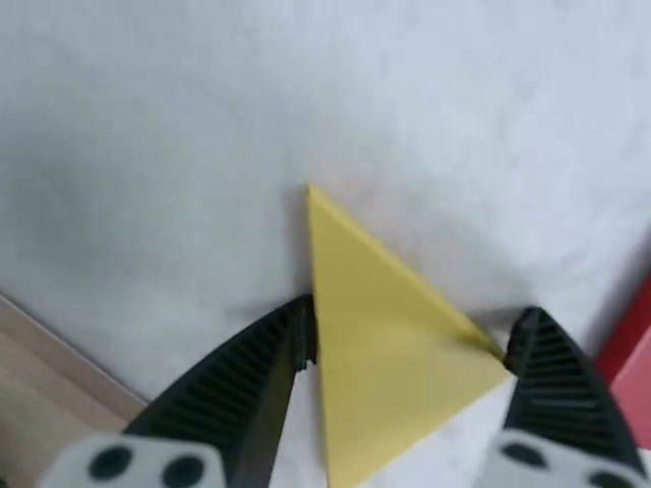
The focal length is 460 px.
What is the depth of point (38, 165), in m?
0.111
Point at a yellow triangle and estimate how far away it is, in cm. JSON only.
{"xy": [405, 361], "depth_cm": 12.0}
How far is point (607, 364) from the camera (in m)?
0.116
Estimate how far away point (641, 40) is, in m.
0.091
